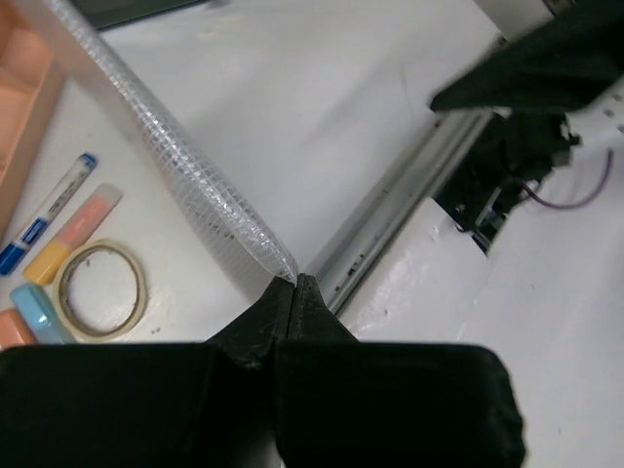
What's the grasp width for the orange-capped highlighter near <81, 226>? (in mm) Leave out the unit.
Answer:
24
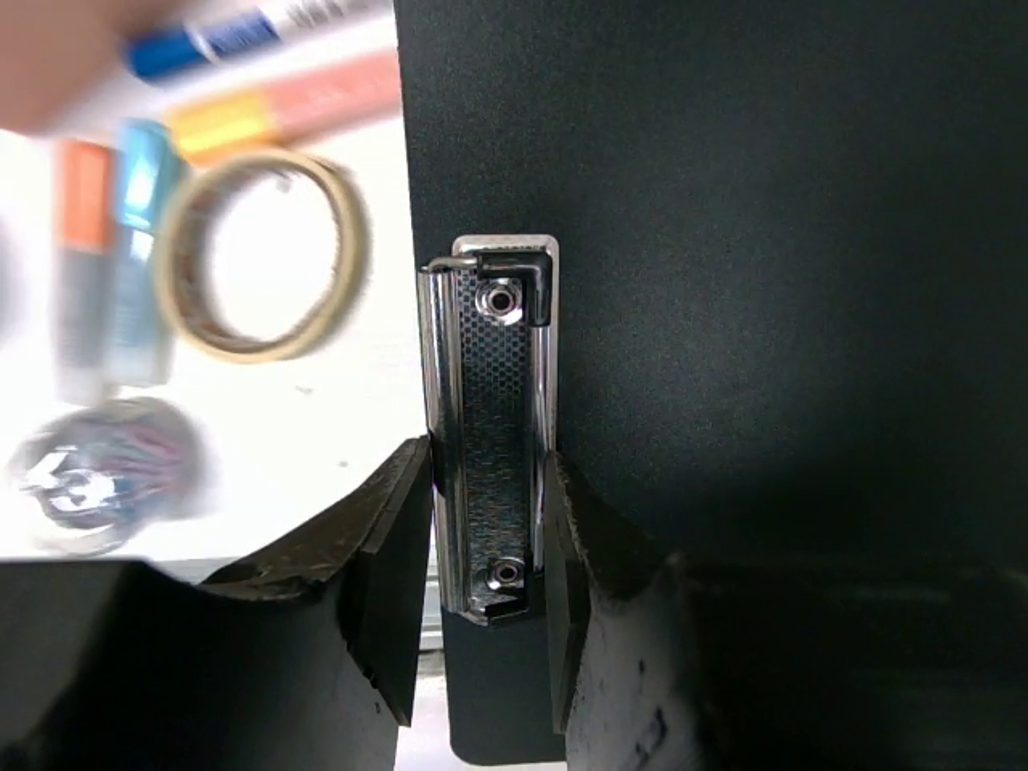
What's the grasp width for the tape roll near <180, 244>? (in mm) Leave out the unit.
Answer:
90
